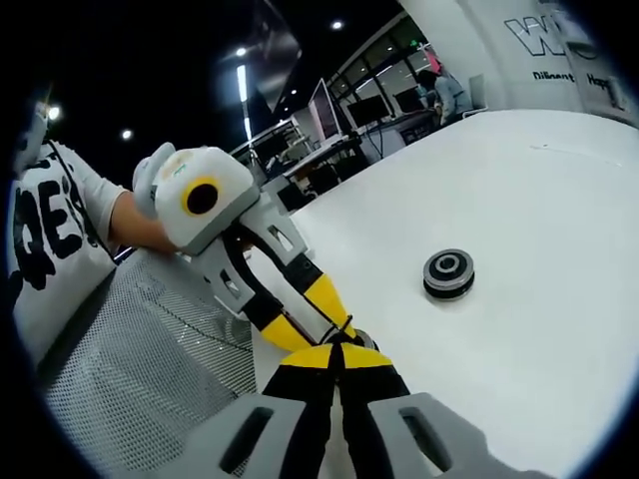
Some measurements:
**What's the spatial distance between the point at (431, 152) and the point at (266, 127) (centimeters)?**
454.0 cm

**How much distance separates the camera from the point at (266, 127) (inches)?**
156.7 in

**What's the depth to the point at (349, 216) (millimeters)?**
372 mm

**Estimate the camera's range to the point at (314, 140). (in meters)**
3.884 m

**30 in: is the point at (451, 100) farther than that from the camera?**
yes

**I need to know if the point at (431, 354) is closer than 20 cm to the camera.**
yes

